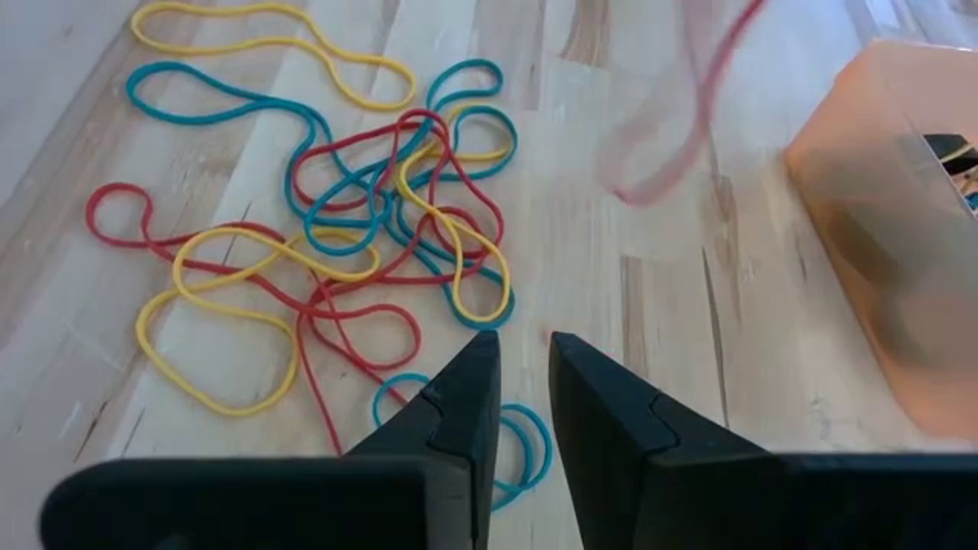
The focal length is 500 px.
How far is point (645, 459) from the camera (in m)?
0.062
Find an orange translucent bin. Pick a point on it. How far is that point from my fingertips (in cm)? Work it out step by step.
Where the fingertips would meet: pixel (535, 357), depth ≈ 10.9 cm
Orange translucent bin: pixel (877, 188), depth ≈ 22.6 cm
Ahead = object depth - fingertip depth = 22.6 - 10.9 = 11.7 cm
Right of the fingertips ≈ 16.9 cm
Down from the fingertips ≈ -5.7 cm
Distance = sqrt(ahead^2 + right^2 + down^2) = sqrt(11.7^2 + 16.9^2 + (-5.7)^2) = 21.3 cm
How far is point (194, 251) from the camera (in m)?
0.196
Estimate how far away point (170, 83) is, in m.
0.231
